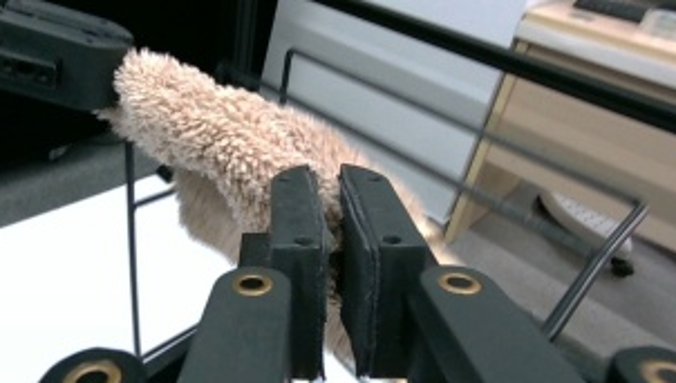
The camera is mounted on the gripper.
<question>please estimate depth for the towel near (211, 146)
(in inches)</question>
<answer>It's roughly 4.8 inches from the lens.</answer>
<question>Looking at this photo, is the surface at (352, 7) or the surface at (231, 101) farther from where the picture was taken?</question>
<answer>That's the surface at (352, 7).</answer>
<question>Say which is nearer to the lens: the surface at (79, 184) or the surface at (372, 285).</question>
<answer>That would be the surface at (372, 285).</answer>
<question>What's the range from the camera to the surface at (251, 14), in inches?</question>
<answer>Close to 56.7 inches.</answer>
